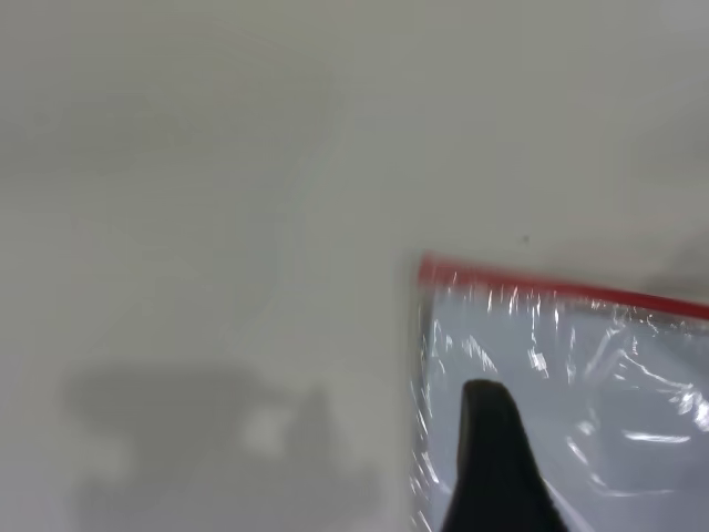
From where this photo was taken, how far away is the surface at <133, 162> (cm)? 39.6 cm
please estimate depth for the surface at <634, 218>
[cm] 45.4 cm
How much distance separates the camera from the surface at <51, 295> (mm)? 371 mm
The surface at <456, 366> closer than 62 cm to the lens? yes
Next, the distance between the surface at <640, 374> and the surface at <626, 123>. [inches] 6.8 in
